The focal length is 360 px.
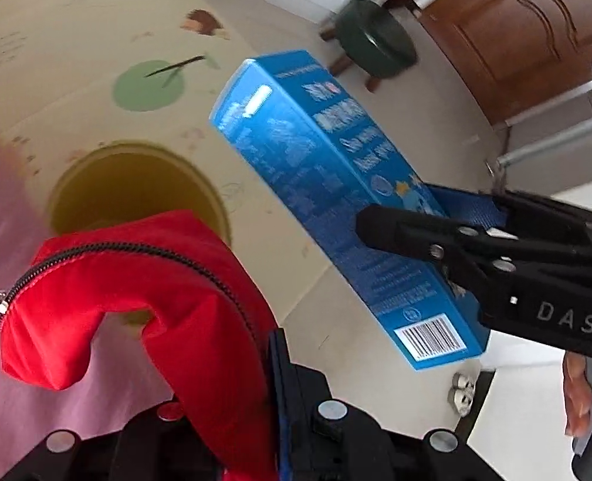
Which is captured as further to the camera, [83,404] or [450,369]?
[450,369]

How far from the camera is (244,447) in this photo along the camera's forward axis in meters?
0.074

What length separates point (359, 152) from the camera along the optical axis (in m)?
0.154

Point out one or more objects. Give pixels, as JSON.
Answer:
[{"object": "red pouch", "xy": [156, 308]}]

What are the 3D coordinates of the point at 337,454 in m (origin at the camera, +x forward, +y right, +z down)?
(0.071, 0.011, 0.048)

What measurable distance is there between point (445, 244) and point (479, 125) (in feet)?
7.538

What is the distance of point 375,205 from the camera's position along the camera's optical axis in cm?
14.6

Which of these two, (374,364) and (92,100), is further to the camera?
(374,364)

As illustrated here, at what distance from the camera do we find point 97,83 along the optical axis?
731 mm

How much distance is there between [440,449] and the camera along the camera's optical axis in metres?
0.066

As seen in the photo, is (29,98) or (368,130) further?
(29,98)

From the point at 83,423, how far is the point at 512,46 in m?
2.525

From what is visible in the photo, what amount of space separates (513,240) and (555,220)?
0.220 ft

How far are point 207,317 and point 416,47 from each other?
218.8cm

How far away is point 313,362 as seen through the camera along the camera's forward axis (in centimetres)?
91.2

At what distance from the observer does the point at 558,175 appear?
131.6cm

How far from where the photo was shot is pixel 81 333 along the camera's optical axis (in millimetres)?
84

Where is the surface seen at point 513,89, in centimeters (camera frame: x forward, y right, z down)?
(189.6, 144.0, -97.9)
